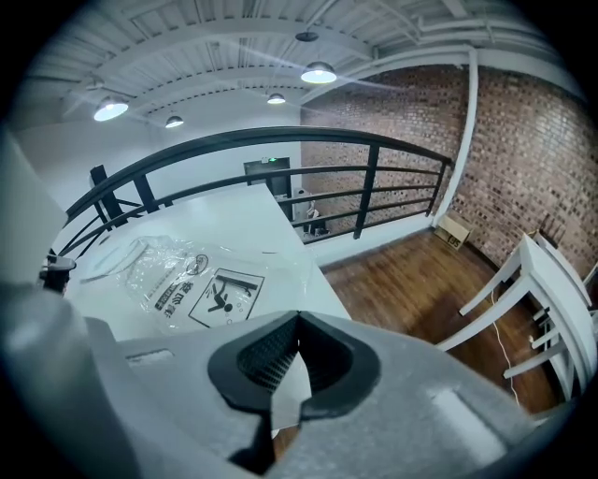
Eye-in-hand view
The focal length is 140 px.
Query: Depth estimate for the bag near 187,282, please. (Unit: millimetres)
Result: 172 mm
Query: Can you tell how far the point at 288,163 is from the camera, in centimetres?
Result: 578.1 cm
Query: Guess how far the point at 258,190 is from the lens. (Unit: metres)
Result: 0.461 m
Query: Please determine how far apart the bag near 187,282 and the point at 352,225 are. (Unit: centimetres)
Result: 381.2 cm
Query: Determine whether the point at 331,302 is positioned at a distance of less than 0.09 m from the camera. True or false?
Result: False
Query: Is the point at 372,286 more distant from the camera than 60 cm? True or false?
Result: True
